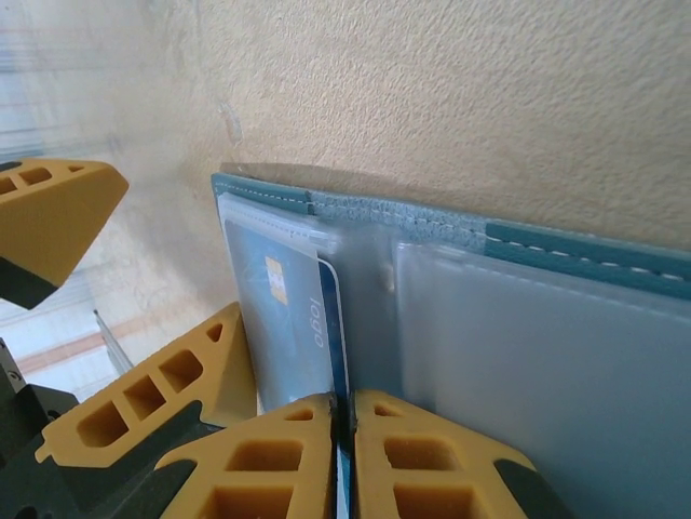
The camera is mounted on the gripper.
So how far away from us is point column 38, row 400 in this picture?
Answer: approximately 0.155 meters
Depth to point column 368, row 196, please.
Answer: approximately 0.087 meters
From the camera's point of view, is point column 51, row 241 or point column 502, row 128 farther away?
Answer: point column 51, row 241
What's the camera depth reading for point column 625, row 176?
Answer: approximately 0.051 meters
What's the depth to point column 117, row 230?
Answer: approximately 0.313 meters
